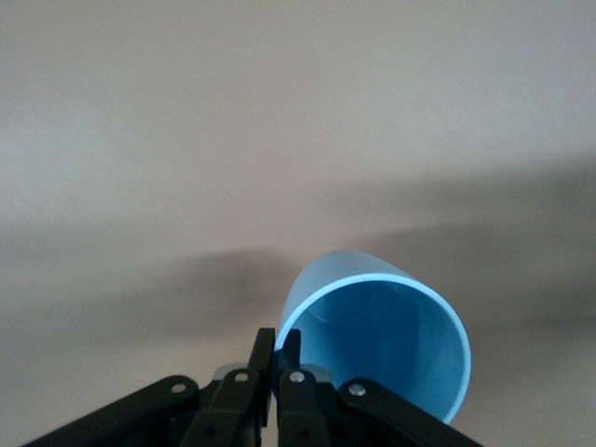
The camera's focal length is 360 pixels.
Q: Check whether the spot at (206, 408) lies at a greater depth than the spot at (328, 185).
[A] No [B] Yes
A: [A] No
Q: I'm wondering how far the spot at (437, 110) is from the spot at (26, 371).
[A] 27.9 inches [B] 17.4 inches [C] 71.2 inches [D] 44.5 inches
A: [B] 17.4 inches
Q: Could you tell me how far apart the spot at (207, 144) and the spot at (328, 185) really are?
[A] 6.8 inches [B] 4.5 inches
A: [B] 4.5 inches
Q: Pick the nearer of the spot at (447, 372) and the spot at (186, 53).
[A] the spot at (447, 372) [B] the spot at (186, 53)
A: [A] the spot at (447, 372)
